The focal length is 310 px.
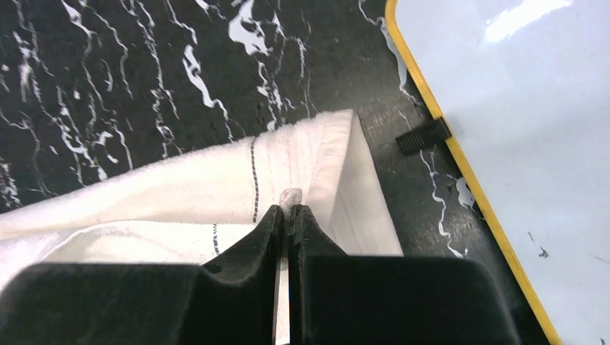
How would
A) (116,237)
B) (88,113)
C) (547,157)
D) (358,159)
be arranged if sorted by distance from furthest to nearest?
(88,113)
(116,237)
(358,159)
(547,157)

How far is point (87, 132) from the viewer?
0.920 ft

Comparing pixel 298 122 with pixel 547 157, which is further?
pixel 298 122

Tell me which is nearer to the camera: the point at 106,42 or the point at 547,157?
the point at 547,157

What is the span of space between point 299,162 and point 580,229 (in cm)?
15.4

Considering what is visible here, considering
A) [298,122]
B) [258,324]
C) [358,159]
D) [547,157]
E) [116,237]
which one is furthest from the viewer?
[116,237]

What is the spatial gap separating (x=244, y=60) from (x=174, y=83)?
0.210 feet

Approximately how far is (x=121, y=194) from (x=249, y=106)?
5.08 inches

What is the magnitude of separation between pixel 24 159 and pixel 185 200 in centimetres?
19.8

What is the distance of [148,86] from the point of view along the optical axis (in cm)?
26.0

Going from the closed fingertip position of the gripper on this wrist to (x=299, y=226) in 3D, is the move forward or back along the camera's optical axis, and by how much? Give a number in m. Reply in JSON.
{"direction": "back", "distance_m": 0.038}

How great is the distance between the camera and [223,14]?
0.777 feet

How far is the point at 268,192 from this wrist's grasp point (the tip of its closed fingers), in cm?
7.0

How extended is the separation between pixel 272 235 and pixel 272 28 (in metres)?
0.178

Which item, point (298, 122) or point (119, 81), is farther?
point (119, 81)

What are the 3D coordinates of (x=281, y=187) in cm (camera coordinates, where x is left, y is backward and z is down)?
(1.6, -21.2, 0.8)

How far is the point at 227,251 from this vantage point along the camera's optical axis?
0.088 metres

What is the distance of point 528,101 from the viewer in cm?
14.9

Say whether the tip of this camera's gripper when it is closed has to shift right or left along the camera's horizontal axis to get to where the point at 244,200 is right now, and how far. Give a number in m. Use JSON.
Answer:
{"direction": "left", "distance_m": 0.035}

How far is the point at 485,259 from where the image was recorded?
0.675 ft

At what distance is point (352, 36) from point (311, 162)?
0.303 ft

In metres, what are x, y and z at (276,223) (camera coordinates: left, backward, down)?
(0.011, -0.119, 0.018)

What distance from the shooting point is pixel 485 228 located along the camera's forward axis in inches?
8.03

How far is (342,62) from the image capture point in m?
0.218

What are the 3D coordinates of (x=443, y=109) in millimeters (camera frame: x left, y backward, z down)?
(-79, -177, -38)

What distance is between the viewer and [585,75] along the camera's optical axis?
0.130 m

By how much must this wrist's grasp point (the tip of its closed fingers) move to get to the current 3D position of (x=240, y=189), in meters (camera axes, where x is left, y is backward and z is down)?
(0.038, -0.076, -0.007)
